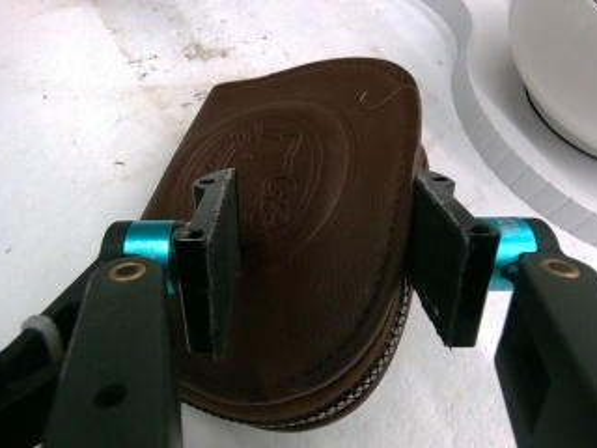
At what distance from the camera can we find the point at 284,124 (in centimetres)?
13.0

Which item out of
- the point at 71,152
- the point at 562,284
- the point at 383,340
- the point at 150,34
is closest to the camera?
the point at 562,284

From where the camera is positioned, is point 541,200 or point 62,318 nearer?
point 62,318

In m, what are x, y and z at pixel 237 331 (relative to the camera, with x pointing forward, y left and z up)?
(0.099, 0.015, -0.026)

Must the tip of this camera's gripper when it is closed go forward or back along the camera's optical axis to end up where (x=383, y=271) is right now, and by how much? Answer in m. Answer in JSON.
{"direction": "back", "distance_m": 0.018}

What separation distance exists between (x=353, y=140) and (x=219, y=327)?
6.3 cm

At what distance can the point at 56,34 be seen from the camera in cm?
19.4

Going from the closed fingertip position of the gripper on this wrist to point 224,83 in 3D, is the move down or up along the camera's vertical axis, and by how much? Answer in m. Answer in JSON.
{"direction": "up", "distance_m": 0.067}

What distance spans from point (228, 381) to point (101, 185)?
9.8 centimetres

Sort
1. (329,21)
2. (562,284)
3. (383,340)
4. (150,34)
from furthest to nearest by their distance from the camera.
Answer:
(329,21), (150,34), (383,340), (562,284)

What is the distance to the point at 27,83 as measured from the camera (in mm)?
175

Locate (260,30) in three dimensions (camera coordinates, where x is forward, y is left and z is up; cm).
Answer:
(21.6, 2.1, 10.3)

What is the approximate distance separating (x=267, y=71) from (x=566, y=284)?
0.17m

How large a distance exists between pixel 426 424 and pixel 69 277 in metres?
0.12

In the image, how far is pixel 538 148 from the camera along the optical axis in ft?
0.58

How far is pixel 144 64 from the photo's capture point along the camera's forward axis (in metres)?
0.19

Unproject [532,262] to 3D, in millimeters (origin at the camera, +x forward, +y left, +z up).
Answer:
(75, -43, -7)

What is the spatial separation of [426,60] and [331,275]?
0.17m

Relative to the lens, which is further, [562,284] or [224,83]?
[224,83]

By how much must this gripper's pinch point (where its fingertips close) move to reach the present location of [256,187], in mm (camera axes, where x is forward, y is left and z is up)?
(8, 18, 17)

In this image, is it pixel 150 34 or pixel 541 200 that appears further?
pixel 150 34

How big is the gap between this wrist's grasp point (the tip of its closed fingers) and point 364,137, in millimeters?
33

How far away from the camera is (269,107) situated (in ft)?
0.46

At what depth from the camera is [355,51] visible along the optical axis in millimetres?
217

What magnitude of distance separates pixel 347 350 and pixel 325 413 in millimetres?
17

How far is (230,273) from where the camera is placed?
0.304 feet

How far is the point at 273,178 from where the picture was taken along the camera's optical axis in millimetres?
119
